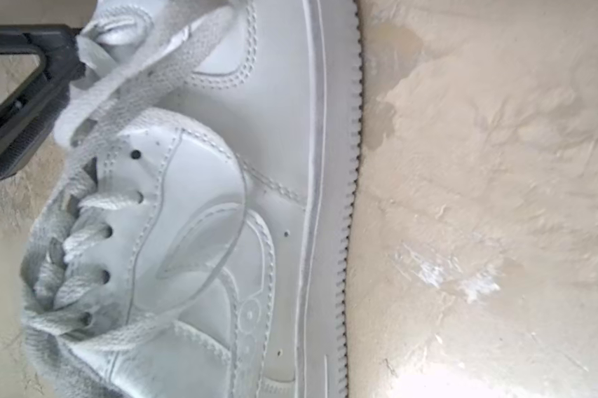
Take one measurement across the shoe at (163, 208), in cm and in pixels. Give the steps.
Real span ≈ 11.0 cm
Opposite edges: (48, 203), (350, 217)
Apparent span = √((350 − 48)² + (217 − 203)²) = 302 px
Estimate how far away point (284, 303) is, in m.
0.175
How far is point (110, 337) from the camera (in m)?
0.140
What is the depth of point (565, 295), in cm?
16.0
